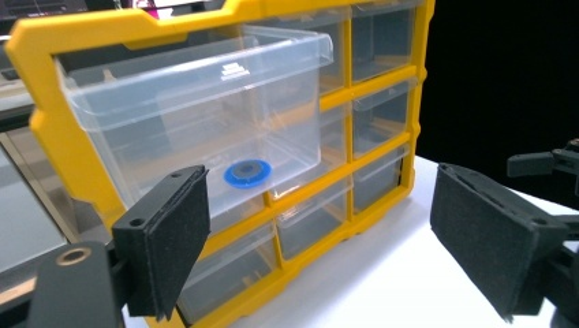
the surface at column 526, row 166 depth value (mm) ... 326
the surface at column 324, row 183 camera distance (mm) ... 348
range the drawer near column 206, row 111 to the surface at column 415, row 228 (mm) ... 379
nearer the camera, the drawer near column 206, row 111 or the surface at column 351, row 235 ... drawer near column 206, row 111
direct distance the surface at column 421, row 37–the surface at column 115, row 116 (mm) ... 371
